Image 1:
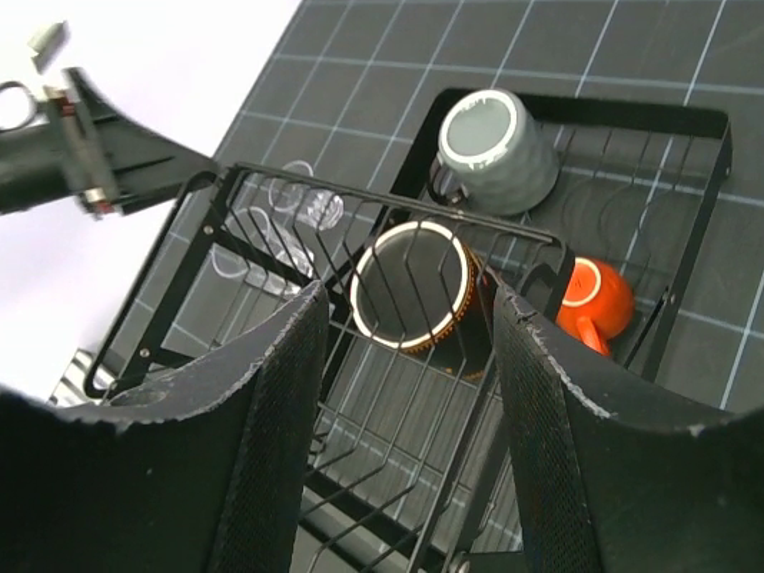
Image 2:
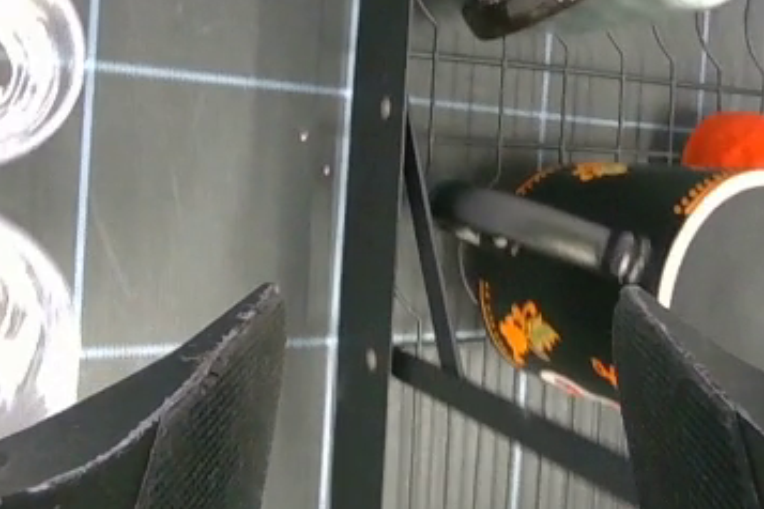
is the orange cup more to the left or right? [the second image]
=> right
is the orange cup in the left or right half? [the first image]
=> right
